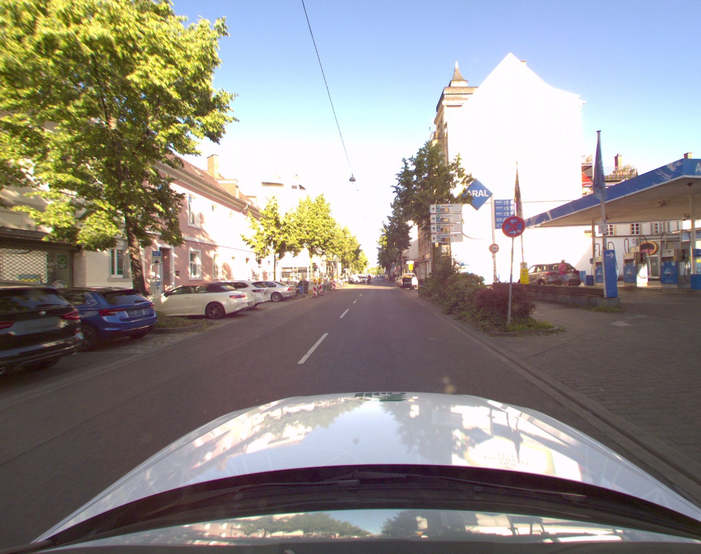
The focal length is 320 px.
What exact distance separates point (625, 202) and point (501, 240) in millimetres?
16396

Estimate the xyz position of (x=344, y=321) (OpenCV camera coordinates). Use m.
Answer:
(-0.16, 1.49, 10.85)

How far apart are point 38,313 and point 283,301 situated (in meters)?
16.3

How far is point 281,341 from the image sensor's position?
792 cm

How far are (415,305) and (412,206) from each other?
5929 millimetres

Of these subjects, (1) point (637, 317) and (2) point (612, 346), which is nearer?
(2) point (612, 346)

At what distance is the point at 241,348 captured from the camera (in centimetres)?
741

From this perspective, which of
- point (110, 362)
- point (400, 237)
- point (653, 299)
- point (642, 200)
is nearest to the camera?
point (110, 362)

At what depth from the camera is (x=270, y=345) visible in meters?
7.61

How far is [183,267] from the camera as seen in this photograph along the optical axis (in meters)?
21.2

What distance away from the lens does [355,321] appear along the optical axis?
10.8 metres

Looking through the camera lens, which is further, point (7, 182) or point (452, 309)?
point (452, 309)

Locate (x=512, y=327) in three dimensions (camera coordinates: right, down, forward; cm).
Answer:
(394, 120, 737)

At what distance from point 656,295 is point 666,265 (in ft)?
7.34

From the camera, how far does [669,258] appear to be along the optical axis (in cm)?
1289

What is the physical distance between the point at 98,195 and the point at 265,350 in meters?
5.98

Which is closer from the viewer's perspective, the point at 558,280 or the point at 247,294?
the point at 247,294

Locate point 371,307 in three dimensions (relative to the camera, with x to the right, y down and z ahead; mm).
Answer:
(1076, 1438, 15241)

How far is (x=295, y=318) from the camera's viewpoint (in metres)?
12.4

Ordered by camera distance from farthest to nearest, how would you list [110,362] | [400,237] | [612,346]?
1. [400,237]
2. [110,362]
3. [612,346]

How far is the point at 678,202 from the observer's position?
13164 mm

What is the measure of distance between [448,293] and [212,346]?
382 inches

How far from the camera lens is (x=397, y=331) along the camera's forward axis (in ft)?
28.3
